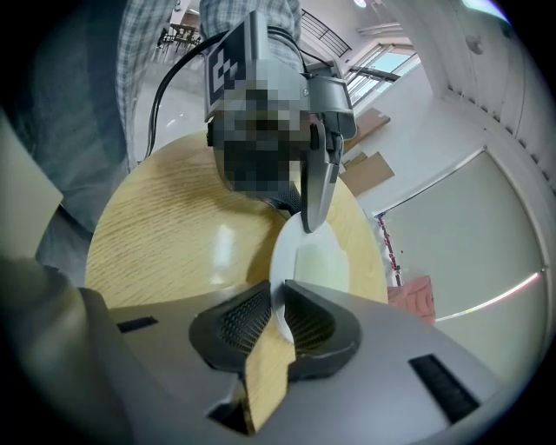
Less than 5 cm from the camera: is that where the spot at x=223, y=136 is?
no
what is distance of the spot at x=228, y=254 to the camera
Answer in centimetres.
12.7
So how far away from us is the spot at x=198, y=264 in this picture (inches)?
4.2
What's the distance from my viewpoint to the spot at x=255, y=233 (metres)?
0.154
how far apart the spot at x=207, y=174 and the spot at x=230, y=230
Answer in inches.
3.0
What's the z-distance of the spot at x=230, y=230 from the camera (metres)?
0.137
